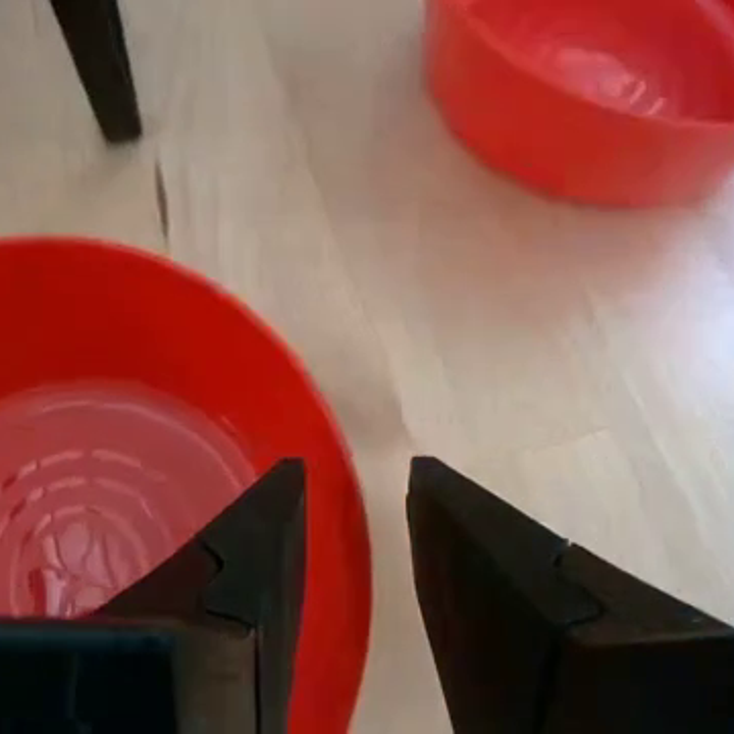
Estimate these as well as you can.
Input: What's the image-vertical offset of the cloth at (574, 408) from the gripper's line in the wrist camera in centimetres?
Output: not found
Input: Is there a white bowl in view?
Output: no
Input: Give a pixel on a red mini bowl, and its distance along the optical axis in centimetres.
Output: (7, 490), 13.6cm
